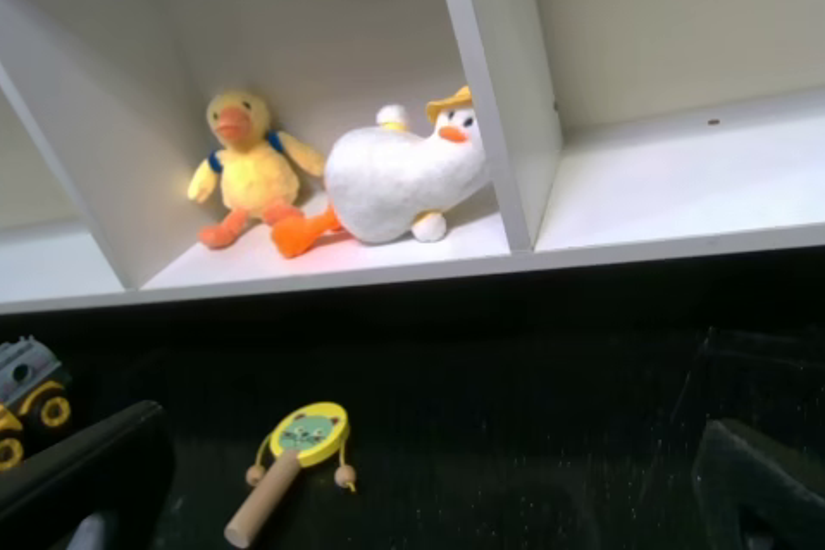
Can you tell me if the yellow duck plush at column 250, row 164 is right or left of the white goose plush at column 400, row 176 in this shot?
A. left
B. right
A. left
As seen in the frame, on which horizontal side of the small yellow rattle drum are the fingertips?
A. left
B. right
B. right
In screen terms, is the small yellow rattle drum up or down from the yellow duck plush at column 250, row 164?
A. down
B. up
A. down
